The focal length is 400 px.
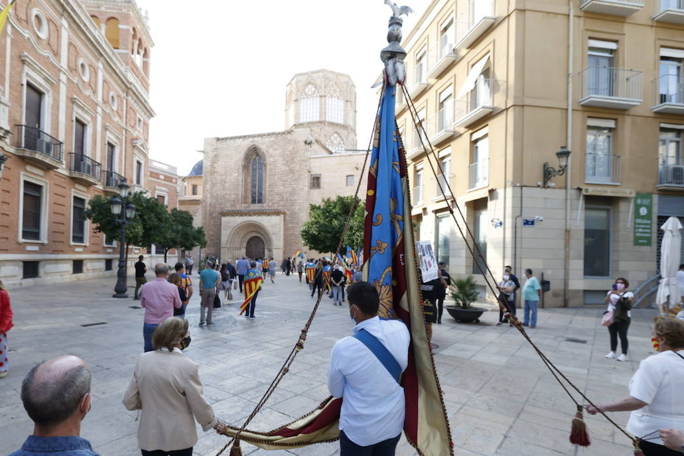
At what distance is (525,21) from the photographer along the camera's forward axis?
1438 centimetres

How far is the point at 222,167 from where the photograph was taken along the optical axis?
1602 inches

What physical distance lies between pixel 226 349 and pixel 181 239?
2199cm

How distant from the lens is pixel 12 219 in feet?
46.2

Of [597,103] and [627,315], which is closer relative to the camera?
[627,315]

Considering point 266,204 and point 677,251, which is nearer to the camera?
point 677,251

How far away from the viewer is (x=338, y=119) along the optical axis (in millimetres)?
49323

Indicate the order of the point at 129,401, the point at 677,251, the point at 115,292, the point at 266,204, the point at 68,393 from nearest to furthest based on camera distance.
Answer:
the point at 68,393
the point at 129,401
the point at 677,251
the point at 115,292
the point at 266,204

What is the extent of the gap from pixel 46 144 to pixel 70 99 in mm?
3722

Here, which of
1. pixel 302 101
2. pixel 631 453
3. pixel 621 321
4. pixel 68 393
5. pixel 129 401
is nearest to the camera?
pixel 68 393

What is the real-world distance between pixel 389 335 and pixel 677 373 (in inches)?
67.9

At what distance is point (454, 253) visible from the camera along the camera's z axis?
56.8 feet

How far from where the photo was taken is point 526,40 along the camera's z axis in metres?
14.4

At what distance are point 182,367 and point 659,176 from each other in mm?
17974

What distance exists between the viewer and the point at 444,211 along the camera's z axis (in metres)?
18.3

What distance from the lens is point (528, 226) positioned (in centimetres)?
1389

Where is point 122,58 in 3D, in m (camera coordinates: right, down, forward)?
(-14.90, -11.35, 26.28)

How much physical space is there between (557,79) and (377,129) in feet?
45.9

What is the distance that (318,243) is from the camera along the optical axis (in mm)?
26488

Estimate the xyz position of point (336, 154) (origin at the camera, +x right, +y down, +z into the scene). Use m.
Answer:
(-0.79, -7.09, 39.55)

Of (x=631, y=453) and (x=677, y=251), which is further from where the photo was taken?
(x=677, y=251)

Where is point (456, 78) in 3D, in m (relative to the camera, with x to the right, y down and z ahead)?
(4.74, -6.24, 17.76)

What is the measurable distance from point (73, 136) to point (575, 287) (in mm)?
22754
